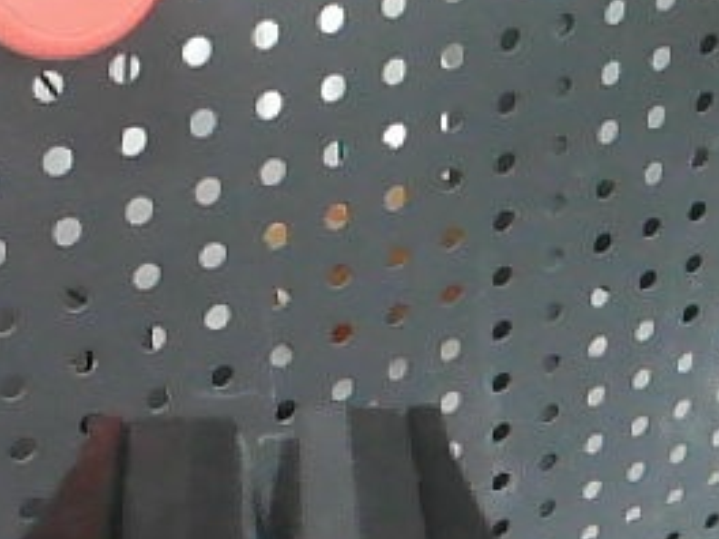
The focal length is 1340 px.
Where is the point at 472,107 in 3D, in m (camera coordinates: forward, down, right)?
(0.308, -0.037, 0.026)

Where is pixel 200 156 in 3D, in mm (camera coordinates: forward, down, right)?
(275, -23, -33)

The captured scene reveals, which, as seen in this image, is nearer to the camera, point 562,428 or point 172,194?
point 172,194

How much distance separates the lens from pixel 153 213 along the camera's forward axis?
10.81 inches

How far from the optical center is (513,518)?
0.378m

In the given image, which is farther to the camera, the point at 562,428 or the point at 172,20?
the point at 562,428

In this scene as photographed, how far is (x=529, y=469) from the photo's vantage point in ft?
1.228

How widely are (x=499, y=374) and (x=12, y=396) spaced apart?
0.130m

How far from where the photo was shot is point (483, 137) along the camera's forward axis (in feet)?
1.028

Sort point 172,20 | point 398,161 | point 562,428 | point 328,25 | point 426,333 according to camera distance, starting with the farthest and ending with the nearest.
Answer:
1. point 562,428
2. point 426,333
3. point 398,161
4. point 328,25
5. point 172,20

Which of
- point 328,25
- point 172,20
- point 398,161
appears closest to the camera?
point 172,20

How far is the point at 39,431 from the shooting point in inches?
11.10

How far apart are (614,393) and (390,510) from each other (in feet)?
0.955

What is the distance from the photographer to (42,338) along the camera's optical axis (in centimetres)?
27.3

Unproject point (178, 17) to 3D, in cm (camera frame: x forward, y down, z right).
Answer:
(25.9, -4.9, -3.5)

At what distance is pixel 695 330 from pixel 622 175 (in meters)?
0.065

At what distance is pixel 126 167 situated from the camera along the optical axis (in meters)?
0.267

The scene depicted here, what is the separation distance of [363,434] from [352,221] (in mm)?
198

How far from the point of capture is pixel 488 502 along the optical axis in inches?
14.54

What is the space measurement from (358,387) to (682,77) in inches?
4.43

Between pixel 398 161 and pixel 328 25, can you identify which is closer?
pixel 328 25

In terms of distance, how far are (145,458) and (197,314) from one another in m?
0.189

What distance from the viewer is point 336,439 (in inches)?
4.14
